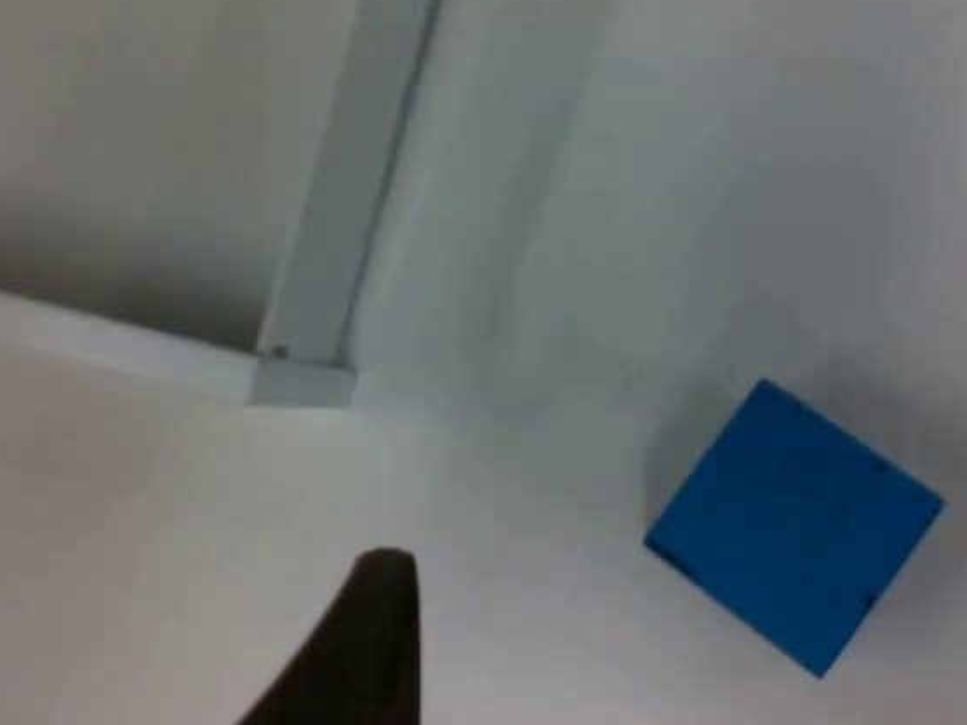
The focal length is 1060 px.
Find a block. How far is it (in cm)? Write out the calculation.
Position in the image: (792, 525)
Edge pixels: (729, 609), (854, 438)
Span in pixels = sqrt((854 - 729)^2 + (609 - 438)^2) = 212 px
True span ≈ 5.0 cm
Depth = focal length * true span / span in pixels = 1060 * 5.0 / 212 = 25.0 cm
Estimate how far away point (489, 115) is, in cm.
33.4
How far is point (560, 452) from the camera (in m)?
0.304
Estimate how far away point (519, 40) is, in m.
0.339
